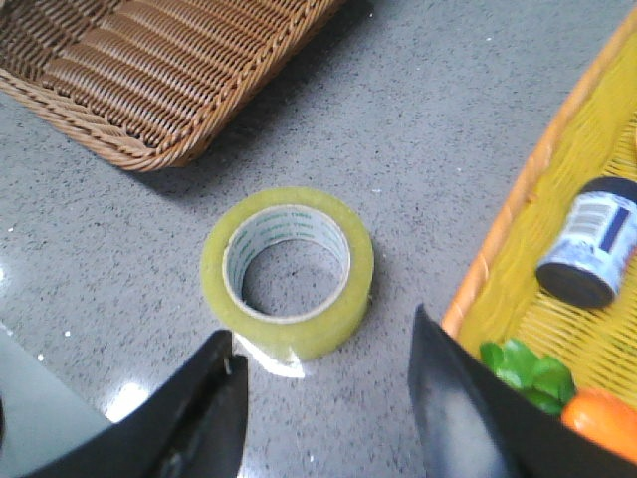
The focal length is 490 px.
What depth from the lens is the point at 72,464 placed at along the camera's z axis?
65 millimetres

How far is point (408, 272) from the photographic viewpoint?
352 mm

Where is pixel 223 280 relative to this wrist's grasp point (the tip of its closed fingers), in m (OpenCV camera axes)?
(-0.061, 0.001, 0.191)

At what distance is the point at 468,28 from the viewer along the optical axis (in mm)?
456

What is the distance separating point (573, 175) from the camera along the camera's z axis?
1.123 ft

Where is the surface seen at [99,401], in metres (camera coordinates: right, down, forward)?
(-0.142, 0.114, 0.324)

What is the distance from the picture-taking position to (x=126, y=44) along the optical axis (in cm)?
45.3

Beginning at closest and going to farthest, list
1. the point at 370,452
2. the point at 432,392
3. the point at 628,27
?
the point at 432,392, the point at 370,452, the point at 628,27

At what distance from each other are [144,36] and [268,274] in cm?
26.3

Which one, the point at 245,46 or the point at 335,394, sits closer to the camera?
the point at 335,394

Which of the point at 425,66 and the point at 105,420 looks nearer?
the point at 105,420

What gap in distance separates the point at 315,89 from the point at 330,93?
1.5 cm

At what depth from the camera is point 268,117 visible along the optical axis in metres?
0.42

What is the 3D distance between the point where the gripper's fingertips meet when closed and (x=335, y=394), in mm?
215

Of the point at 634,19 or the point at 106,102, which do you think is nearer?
the point at 634,19

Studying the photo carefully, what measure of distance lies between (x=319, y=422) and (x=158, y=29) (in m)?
0.37

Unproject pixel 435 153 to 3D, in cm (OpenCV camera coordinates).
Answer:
(9.7, -5.9, 39.7)

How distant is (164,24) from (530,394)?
42.9 cm

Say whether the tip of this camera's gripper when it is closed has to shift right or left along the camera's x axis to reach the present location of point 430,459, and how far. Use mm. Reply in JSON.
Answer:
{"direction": "right", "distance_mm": 19}

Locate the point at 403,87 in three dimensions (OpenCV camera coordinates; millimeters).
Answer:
(77, -123, 430)

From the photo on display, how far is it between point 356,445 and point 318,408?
0.03 metres

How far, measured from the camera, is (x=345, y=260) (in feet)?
1.03

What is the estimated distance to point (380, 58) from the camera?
44.7 cm

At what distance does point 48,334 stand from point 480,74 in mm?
401

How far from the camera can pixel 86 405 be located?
32.4cm

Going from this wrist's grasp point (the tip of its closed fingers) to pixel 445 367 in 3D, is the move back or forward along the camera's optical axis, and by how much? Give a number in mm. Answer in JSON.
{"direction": "back", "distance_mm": 27}

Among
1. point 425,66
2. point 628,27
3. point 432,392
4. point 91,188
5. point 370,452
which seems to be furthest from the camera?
point 425,66
